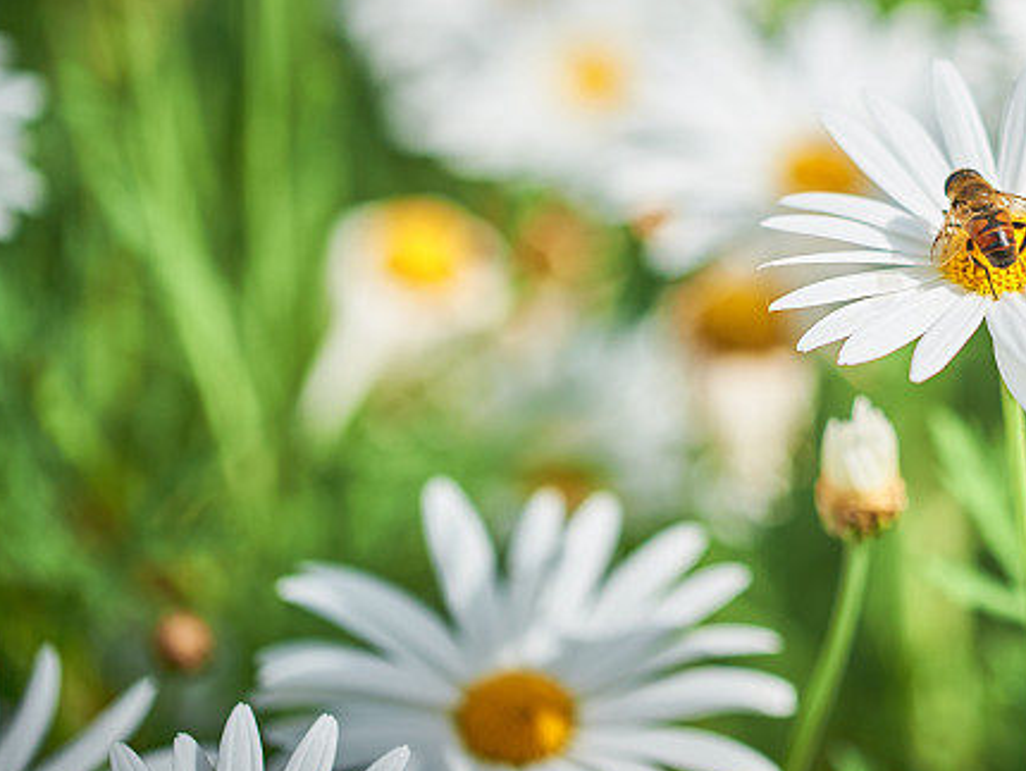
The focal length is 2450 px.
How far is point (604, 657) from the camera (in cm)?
27.7
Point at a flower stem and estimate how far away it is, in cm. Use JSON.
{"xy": [826, 674], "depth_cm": 26.5}
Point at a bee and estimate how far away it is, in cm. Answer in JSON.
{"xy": [986, 225], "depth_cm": 25.6}
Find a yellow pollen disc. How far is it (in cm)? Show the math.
Position in the image: (516, 717)
Edges: (456, 719), (573, 717)
Span in the image = √((573 − 456)² + (719 − 717)²) = 117 px
True span ≈ 1.3 cm
Distance = focal length × true span / span in the image = 2450 × 1.3 / 117 = 27.2 cm
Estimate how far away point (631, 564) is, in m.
0.284
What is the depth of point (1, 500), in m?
0.348
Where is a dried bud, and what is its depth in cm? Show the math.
Position in the image: (860, 476)
Edges: (857, 538), (862, 397)
Span in the image = √((862 − 857)² + (538 − 397)²) = 141 px
True span ≈ 1.5 cm
Distance = focal length × true span / span in the image = 2450 × 1.5 / 141 = 26.1 cm
